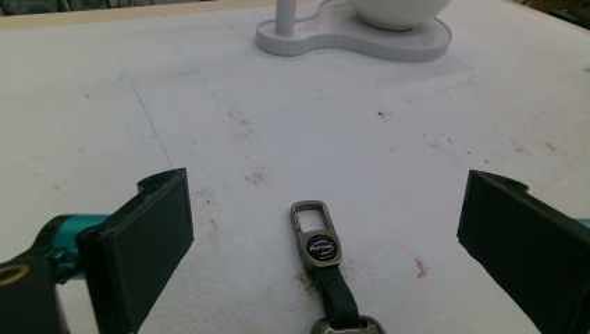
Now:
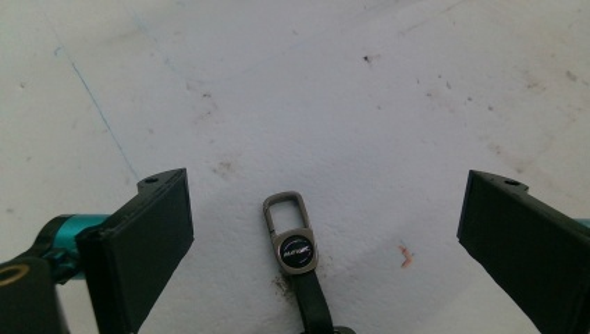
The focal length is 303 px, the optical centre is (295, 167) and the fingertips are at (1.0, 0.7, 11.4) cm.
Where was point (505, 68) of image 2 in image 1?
[496, 135]
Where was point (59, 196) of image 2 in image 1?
[104, 181]
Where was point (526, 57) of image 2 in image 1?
[512, 129]
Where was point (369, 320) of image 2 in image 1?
[388, 322]
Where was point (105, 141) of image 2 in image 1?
[152, 144]
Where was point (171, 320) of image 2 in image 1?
[194, 300]
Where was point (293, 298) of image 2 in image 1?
[316, 293]
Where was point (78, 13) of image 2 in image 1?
[144, 54]
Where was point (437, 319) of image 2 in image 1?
[455, 329]
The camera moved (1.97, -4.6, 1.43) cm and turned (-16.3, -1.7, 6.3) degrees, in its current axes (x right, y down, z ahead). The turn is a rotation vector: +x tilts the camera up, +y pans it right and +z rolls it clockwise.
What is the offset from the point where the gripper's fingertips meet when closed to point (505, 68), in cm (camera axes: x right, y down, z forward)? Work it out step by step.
In image 1: (496, 135)
Lens distortion: small
Without the rotation = (496, 135) rotated by (16.3, 1.7, -6.3) degrees = (517, 15)
Parallax in y = 15 - 68 = -53 px
Pixels from centre = 15 - 167 = -152 px
Depth = (focal length · move down - pixels from centre · move ahead) / parallax = (303 · (-4.6) - (-152) · 1.43) / (-53) = (-1393.8 - (-217.36)) / (-53) = -1176.44 / (-53) = 22.2 cm
Right of the camera ≈ 15.6 cm
Down from the camera ≈ -7.3 cm
From the fingertips = (right, down, depth) - fingertips = (15.6, -7.3, 22.2) - (1.0, 0.7, 11.4) = (14.6, -8.0, 10.8) cm
Would the fingertips close on that exact spot? no
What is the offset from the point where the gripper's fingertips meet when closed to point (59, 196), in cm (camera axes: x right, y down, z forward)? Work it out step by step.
In image 1: (104, 181)
Lens distortion: small
Without the rotation = (104, 181) rotated by (16.3, 1.7, -6.3) degrees = (111, 115)
Parallax in y = 115 - 196 = -81 px
Pixels from centre = 115 - 167 = -52 px
Depth = (focal length · move down - pixels from centre · move ahead) / parallax = (303 · (-4.6) - (-52) · 1.43) / (-81) = (-1393.8 - (-74.36)) / (-81) = -1319.44 / (-81) = 16.3 cm
Right of the camera ≈ -12.9 cm
Down from the camera ≈ 1.6 cm
From the fingertips = (right, down, depth) - fingertips = (-12.9, 1.6, 16.3) - (1.0, 0.7, 11.4) = (-13.9, 0.9, 4.9) cm
Would the fingertips close on that exact spot? no
